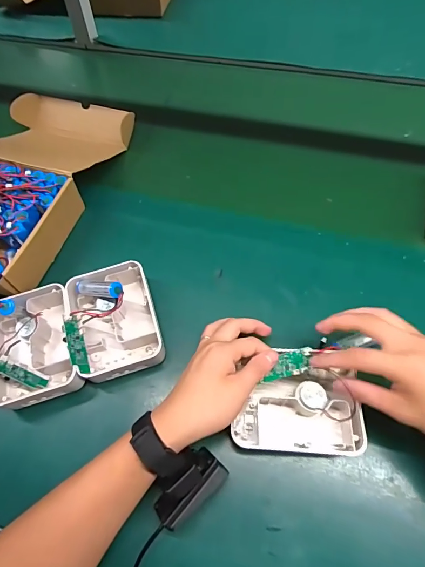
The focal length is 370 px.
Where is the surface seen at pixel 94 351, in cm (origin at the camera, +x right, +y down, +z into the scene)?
(-14.5, 8.0, 44.6)

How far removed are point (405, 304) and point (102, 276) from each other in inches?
14.77

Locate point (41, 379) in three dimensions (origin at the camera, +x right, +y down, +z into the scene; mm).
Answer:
(-199, 109, 422)

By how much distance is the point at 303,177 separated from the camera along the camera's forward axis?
2.082 feet

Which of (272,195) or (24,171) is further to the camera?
(272,195)

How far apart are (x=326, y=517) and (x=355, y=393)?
127 millimetres

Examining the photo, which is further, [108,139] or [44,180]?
[108,139]

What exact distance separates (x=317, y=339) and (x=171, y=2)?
0.897 m

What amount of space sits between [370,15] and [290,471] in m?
0.880

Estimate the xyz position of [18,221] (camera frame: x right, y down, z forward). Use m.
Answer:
(-0.254, -0.083, 0.458)

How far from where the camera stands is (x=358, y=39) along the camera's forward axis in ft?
2.492

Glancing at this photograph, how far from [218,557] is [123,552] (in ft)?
0.291

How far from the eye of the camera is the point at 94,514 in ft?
1.062

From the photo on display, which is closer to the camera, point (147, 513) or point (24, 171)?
point (147, 513)

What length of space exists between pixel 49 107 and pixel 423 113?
0.700 m

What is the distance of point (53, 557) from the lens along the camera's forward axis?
12.28 inches

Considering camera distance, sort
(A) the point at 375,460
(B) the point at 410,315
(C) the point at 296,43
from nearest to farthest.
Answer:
1. (A) the point at 375,460
2. (B) the point at 410,315
3. (C) the point at 296,43

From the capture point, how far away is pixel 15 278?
0.437 metres

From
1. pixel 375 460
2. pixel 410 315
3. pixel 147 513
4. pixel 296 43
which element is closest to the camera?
pixel 147 513

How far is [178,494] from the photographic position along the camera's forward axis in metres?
0.346

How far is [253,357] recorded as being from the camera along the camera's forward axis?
0.376m

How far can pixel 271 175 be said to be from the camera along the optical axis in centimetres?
64.2

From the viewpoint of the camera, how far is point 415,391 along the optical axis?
12.54 inches
